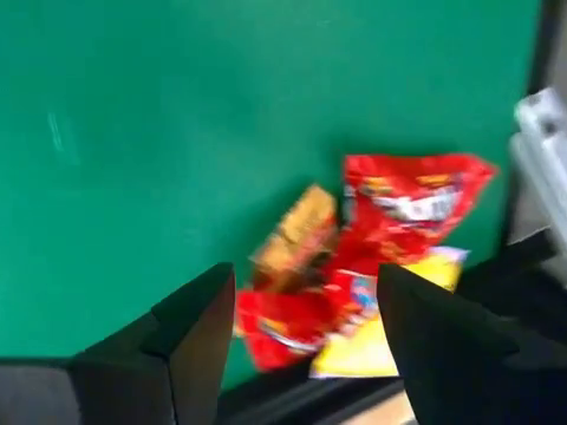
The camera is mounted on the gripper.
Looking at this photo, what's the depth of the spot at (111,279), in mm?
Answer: about 153 millimetres
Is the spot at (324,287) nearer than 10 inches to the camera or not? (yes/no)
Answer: yes
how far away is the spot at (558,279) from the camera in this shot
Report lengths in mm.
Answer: about 236 millimetres
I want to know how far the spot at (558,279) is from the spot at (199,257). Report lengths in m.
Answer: about 0.219 metres
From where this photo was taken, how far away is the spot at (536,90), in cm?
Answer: about 18.5 centimetres
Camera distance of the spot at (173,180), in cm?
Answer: about 14.0 centimetres
